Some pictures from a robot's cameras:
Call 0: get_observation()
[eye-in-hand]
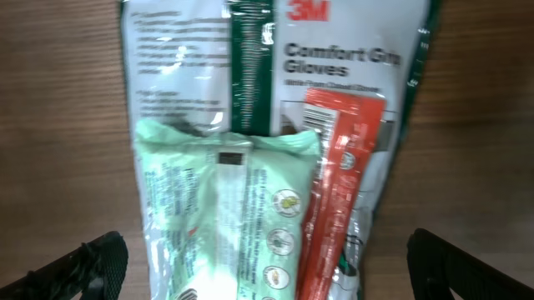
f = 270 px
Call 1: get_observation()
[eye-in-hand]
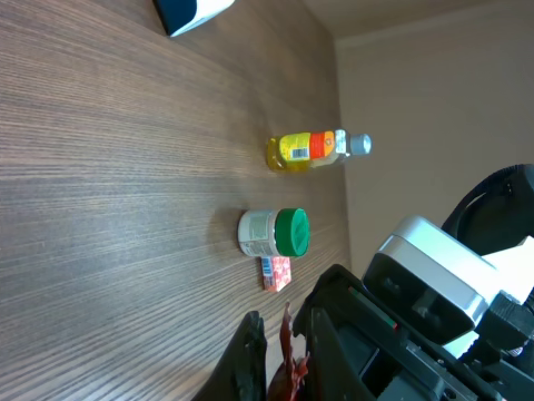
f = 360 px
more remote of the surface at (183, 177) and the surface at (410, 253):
surface at (183, 177)
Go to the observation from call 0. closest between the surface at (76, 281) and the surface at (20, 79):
surface at (76, 281)
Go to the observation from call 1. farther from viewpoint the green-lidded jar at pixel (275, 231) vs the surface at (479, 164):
surface at (479, 164)
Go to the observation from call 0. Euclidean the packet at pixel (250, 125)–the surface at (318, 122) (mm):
32
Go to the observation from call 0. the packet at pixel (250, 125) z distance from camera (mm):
129
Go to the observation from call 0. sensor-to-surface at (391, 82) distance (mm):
115
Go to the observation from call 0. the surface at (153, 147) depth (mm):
117
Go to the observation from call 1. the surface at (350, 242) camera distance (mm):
997
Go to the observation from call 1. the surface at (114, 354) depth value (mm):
318
